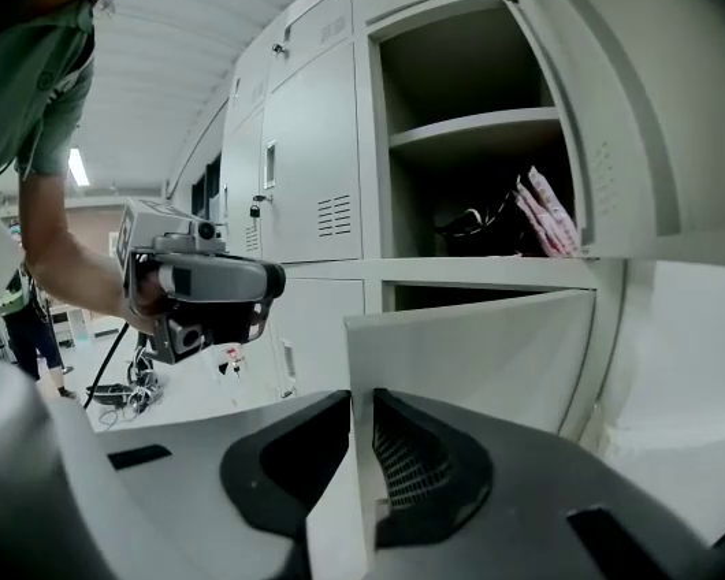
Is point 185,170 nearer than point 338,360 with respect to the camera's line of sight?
No

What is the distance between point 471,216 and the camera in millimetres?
300

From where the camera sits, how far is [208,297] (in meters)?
0.120

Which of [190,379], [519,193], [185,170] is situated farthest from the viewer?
[185,170]

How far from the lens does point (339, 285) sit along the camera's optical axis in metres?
0.328

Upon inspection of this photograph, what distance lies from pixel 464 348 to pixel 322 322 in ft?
0.941

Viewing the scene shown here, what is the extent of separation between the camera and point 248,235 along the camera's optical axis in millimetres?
481

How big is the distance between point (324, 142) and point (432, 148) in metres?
0.179

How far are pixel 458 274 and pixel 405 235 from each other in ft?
0.484

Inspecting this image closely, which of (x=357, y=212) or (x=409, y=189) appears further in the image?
(x=409, y=189)

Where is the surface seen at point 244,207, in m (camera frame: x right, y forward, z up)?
(-0.310, 0.478, 0.218)

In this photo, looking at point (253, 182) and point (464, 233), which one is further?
point (253, 182)

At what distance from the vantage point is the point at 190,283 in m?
0.116

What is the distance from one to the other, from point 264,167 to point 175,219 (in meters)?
0.323

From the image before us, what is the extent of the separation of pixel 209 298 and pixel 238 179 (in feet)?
1.758

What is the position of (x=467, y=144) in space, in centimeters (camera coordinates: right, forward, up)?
(16.7, 27.0, 23.4)

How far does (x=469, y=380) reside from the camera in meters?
0.117

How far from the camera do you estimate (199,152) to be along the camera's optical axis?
6.703 feet

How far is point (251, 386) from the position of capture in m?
0.651

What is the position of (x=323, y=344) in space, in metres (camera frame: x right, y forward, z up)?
(-0.073, 0.376, -0.101)

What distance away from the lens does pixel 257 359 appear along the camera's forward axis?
56.6 centimetres

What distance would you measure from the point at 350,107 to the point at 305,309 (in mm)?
360

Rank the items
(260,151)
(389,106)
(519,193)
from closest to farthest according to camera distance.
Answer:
(519,193) < (389,106) < (260,151)
